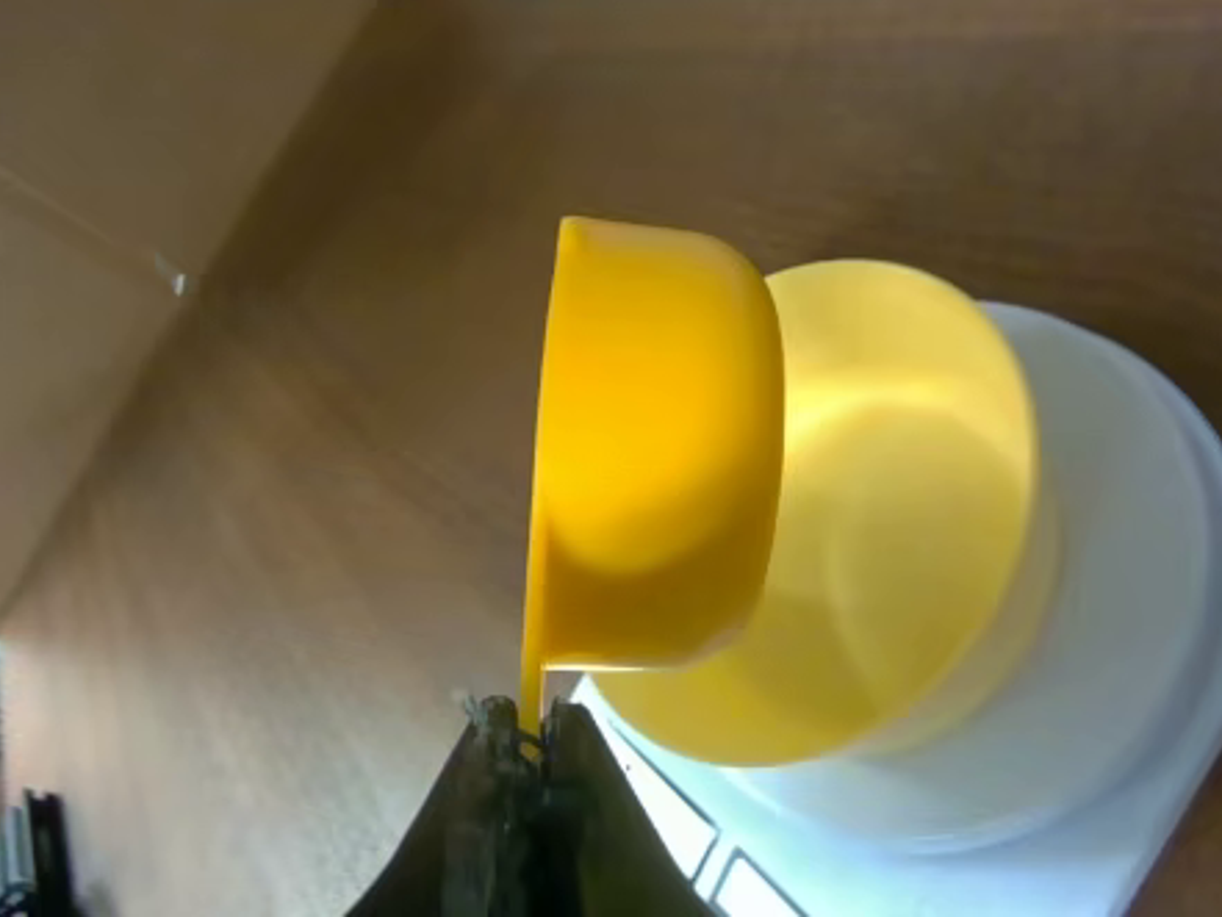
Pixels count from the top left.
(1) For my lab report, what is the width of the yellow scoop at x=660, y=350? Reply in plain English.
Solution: It's about 2.8 cm across.
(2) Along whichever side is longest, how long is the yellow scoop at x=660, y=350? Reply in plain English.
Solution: 5.4 cm or so.
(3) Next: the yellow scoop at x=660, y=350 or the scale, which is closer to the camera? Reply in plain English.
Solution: Closer: the yellow scoop
